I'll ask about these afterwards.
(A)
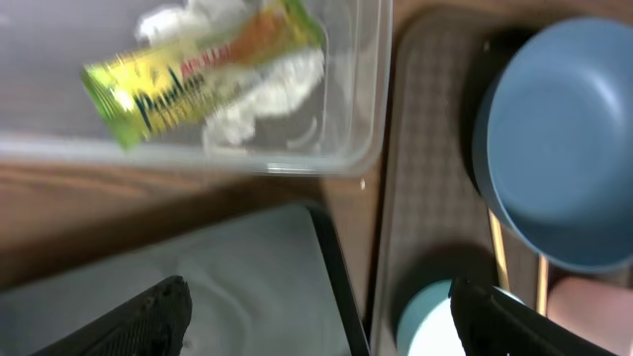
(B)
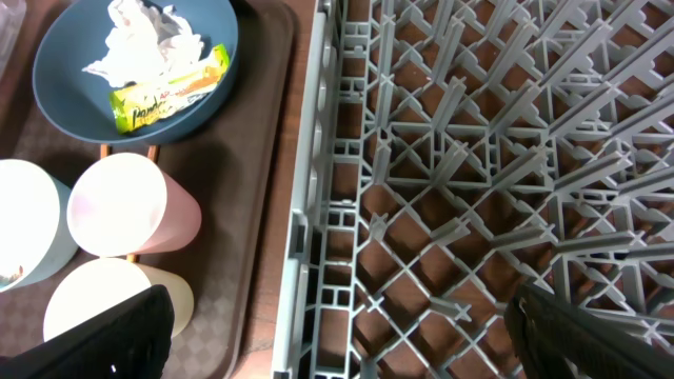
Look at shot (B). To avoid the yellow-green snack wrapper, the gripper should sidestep right.
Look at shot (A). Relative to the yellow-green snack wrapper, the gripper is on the right.
